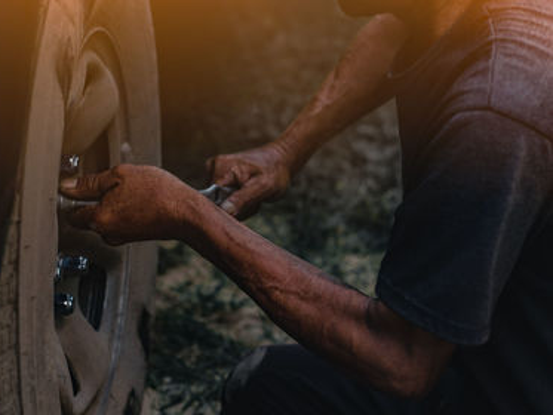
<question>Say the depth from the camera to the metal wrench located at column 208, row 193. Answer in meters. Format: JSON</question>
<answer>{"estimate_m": 1.44}</answer>
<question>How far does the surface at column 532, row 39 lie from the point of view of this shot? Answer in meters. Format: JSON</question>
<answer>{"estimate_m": 1.16}</answer>
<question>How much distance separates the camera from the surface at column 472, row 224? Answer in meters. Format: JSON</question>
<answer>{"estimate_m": 1.12}</answer>
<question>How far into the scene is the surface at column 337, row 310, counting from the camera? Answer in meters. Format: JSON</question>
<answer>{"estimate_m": 1.22}</answer>
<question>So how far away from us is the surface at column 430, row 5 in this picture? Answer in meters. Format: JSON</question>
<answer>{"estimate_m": 1.30}</answer>
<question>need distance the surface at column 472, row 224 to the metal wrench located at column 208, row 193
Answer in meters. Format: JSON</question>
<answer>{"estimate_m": 0.39}</answer>
